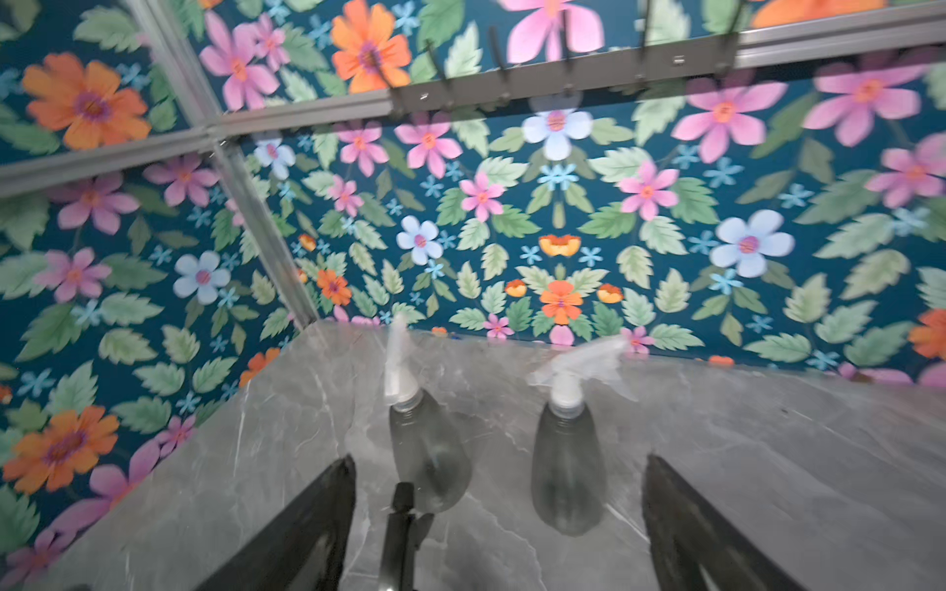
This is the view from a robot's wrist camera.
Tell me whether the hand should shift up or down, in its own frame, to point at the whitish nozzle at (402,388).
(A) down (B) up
(A)

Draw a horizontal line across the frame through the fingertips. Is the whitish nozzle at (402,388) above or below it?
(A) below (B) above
(B)

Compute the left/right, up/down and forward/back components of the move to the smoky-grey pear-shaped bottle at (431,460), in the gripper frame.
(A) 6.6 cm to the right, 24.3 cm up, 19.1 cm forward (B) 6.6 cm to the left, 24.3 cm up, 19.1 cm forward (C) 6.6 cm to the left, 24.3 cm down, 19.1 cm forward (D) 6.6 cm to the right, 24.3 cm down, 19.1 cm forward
(C)

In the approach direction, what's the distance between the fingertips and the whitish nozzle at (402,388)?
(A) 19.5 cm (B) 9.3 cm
(A)

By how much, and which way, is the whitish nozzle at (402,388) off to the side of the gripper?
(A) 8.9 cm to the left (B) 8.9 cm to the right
(A)

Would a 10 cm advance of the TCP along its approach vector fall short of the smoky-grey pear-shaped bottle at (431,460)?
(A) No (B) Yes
(B)

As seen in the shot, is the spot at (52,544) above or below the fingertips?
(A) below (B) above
(A)

